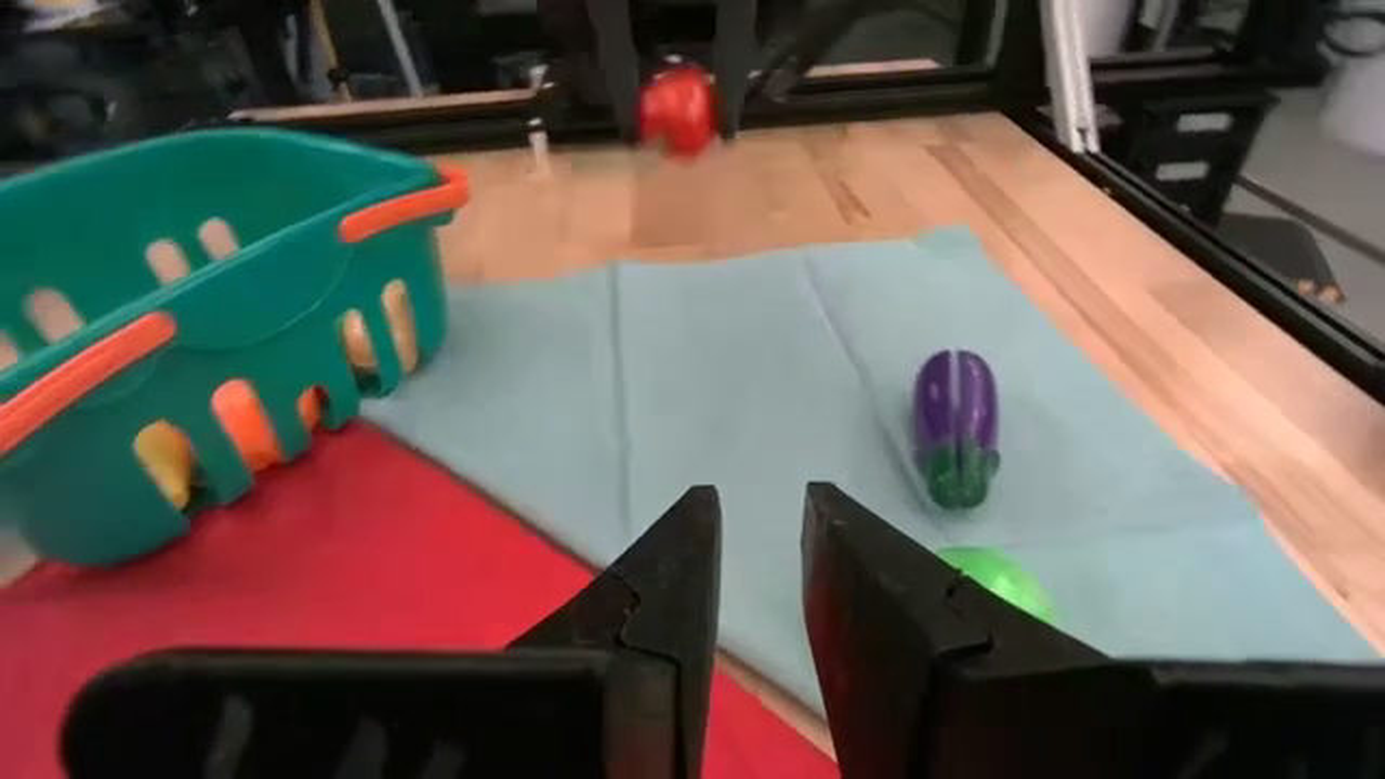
nearer to lens (the light blue cloth / the small red toy) = The small red toy.
the small red toy grip opening = 0.020 metres.
